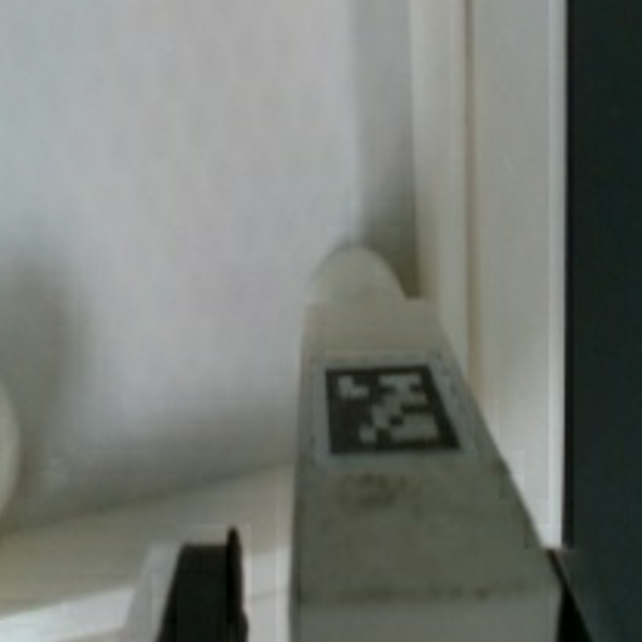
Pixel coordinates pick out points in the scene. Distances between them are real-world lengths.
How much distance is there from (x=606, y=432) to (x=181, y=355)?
0.132 m

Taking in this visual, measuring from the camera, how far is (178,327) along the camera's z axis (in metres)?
0.139

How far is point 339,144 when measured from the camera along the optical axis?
0.435 ft

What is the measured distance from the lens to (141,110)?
12.9cm

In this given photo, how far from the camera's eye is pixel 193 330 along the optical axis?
0.459 ft

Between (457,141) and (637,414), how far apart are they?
0.299 feet

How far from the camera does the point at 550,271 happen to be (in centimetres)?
11.5

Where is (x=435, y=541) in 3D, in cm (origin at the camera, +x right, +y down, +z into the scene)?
(1.5, 1.6, 6.3)

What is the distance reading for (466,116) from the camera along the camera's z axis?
0.355ft

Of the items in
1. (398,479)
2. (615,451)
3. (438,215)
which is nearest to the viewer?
(398,479)

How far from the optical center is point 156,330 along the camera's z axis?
5.48 inches

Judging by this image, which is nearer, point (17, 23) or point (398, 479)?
point (398, 479)

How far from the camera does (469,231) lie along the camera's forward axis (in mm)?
113

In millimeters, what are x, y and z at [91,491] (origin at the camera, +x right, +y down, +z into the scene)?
(-68, 28, 147)

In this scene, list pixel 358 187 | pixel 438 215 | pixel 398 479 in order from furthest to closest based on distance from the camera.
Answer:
pixel 358 187
pixel 438 215
pixel 398 479

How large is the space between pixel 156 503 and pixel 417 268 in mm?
87

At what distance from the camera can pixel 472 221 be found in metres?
0.112

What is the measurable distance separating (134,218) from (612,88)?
0.133 meters

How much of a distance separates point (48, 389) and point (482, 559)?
12.7 centimetres

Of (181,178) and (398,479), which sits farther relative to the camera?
(181,178)

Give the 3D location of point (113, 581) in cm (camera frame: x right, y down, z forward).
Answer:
(-5.4, 3.8, 12.9)

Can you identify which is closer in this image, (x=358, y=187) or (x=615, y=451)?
(x=358, y=187)
